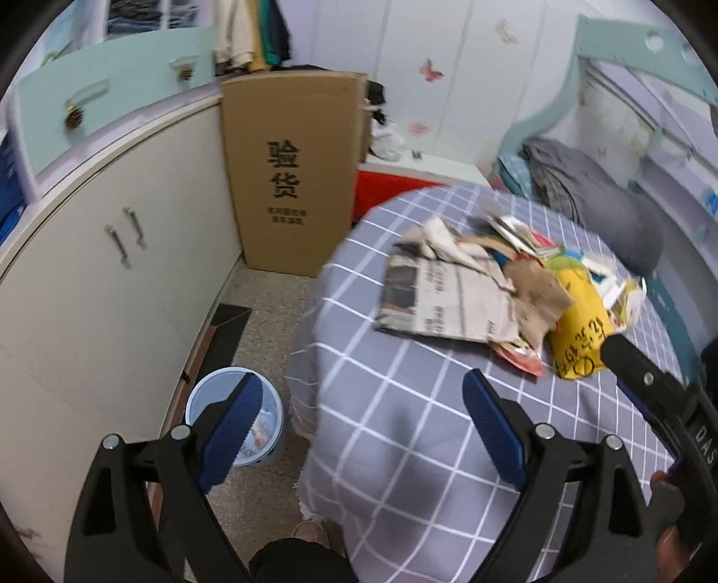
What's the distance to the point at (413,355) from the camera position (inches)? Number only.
7.7
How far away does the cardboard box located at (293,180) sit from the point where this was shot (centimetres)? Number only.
86.0
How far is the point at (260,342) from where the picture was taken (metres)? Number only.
0.971
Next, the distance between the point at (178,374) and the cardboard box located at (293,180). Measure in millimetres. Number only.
763
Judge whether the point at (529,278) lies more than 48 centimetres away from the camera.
Nope.
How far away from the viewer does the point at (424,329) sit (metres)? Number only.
0.192
